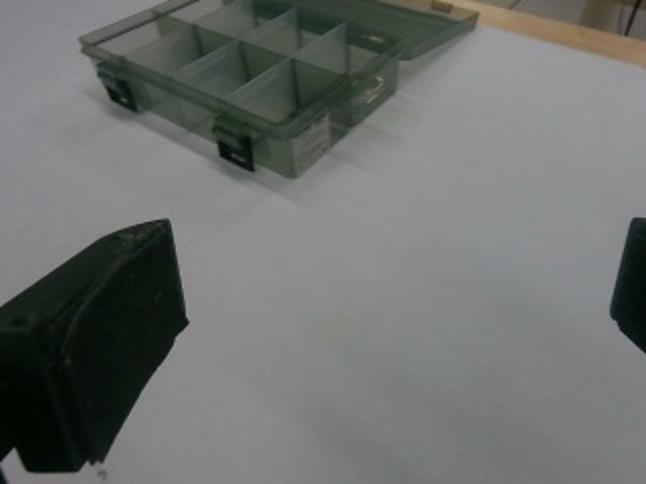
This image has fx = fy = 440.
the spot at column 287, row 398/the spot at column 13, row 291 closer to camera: The spot at column 287, row 398
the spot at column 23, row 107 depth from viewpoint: 352 mm
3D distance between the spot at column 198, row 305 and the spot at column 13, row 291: 98 mm
